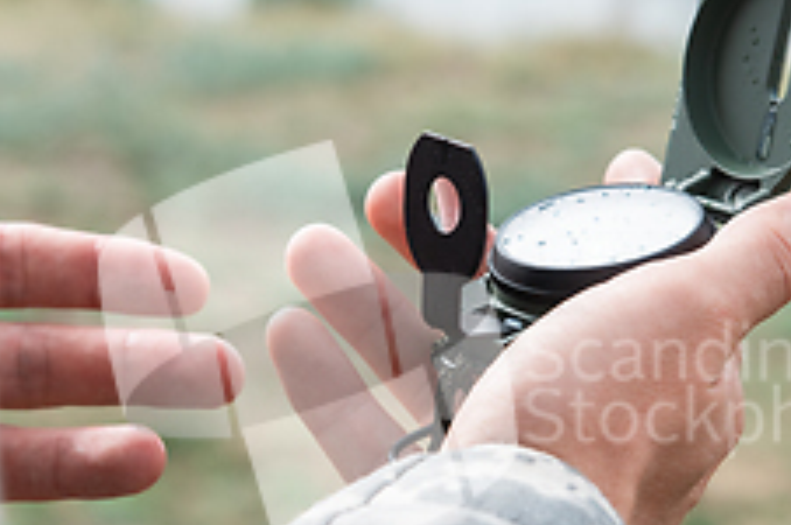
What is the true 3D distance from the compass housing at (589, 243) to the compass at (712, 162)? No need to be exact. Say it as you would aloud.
Five centimetres
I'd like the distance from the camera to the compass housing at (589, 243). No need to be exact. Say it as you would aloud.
Forty-two centimetres
